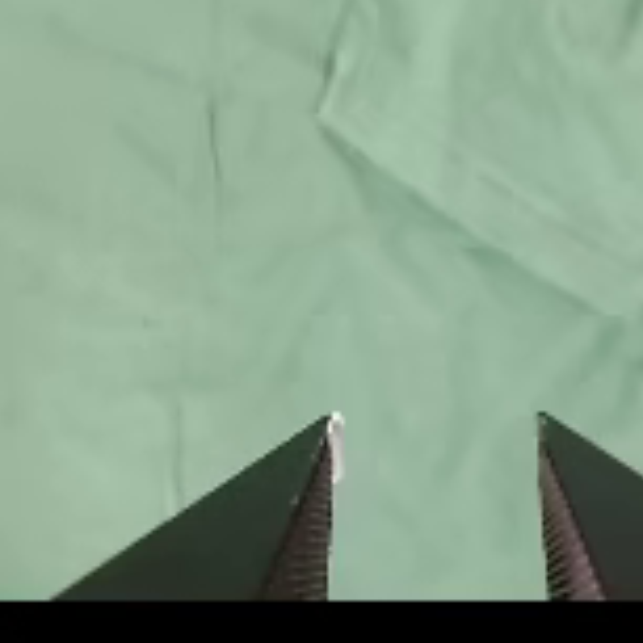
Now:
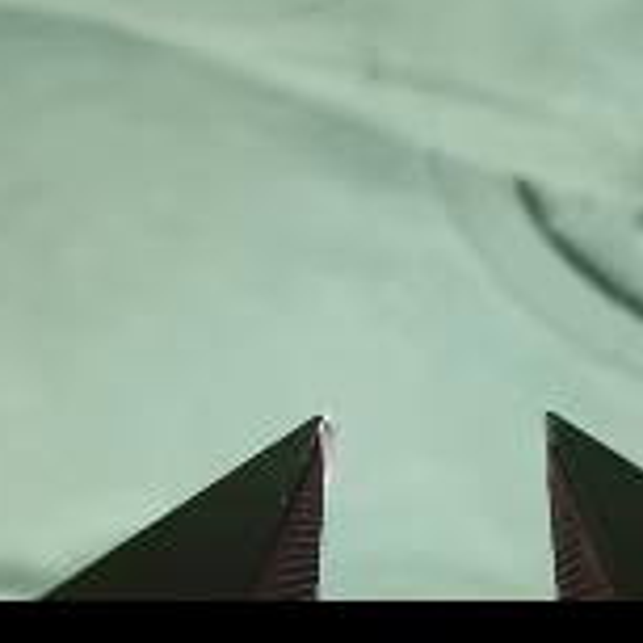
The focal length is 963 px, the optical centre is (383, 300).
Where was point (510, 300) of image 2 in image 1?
hidden
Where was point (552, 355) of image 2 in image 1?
hidden
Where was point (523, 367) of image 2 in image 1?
hidden
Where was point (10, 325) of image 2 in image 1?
[224, 445]
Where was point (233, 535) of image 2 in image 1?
on the gripper
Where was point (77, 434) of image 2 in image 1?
hidden
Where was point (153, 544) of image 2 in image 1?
on the gripper
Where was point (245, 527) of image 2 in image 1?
on the gripper
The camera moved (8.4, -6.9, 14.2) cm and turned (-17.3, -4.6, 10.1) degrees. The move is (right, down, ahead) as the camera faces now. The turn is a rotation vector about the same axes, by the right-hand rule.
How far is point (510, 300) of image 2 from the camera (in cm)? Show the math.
Same point in image 1: hidden, so can't triangulate
Estimated depth ≈ 25.3 cm
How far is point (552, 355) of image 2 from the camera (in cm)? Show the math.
Same point in image 1: hidden, so can't triangulate
Estimated depth ≈ 25.6 cm
